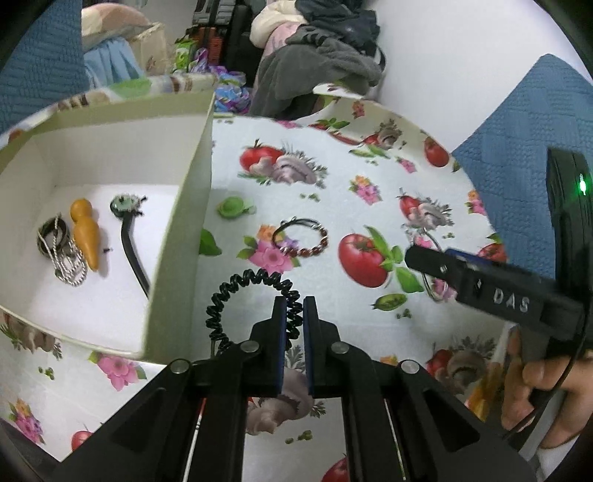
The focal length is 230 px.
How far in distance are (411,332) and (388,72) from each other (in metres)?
0.96

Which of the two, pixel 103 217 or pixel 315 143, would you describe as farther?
pixel 315 143

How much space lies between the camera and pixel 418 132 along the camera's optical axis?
370 mm

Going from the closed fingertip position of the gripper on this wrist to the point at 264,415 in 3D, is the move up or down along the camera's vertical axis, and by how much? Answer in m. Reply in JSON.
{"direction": "down", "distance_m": 0.095}

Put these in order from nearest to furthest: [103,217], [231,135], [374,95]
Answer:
[103,217] → [231,135] → [374,95]

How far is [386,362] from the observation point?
18.9 centimetres

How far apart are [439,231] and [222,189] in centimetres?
32.4

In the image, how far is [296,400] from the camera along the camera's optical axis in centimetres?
15.1

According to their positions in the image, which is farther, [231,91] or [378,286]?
[231,91]

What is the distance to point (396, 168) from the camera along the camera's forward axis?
14.45 inches

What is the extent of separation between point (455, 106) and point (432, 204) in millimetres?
374

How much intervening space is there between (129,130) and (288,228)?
183 millimetres

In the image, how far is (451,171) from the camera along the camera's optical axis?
34.4cm

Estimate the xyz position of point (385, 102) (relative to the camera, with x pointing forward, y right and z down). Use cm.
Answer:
(72.1, 36.0, -56.3)

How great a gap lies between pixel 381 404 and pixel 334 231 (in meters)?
0.21

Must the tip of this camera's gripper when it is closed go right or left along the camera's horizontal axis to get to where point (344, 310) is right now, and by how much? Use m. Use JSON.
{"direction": "right", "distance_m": 0.046}

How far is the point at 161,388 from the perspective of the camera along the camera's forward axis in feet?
0.17

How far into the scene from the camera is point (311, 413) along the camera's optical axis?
0.15 meters

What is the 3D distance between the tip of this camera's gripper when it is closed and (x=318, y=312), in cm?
6.9

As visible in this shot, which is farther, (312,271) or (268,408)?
(312,271)

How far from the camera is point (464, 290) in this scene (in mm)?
86

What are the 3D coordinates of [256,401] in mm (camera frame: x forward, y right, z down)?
(141, -29, 118)

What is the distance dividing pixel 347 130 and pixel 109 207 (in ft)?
1.81

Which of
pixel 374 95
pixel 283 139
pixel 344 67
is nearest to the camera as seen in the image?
pixel 283 139

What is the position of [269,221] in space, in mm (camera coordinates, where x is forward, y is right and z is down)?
(223, -25, -23)

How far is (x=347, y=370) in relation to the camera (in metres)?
0.07

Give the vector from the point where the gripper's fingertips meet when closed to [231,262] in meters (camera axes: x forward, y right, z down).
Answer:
(0.059, -0.053, -0.020)
